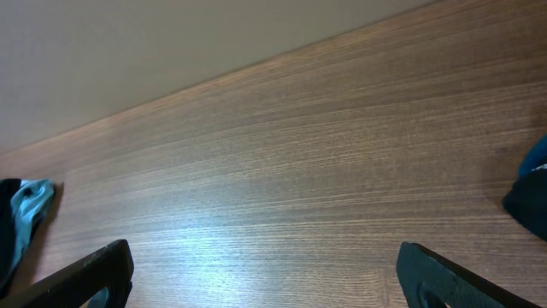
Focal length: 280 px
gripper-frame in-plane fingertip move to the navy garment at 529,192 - right by 7.4 inches, down by 1.5 inches
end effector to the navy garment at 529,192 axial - 3.9 inches
